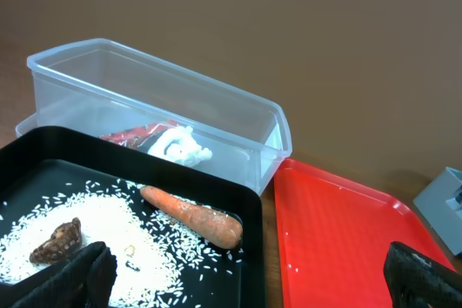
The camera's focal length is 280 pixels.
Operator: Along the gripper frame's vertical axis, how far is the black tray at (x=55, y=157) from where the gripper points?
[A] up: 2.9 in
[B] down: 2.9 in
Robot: [B] down: 2.9 in
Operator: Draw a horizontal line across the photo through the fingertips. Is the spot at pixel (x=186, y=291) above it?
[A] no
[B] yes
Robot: [A] no
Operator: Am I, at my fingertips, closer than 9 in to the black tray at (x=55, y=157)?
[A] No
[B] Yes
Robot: [A] No
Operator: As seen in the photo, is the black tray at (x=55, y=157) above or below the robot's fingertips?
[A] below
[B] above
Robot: [B] above
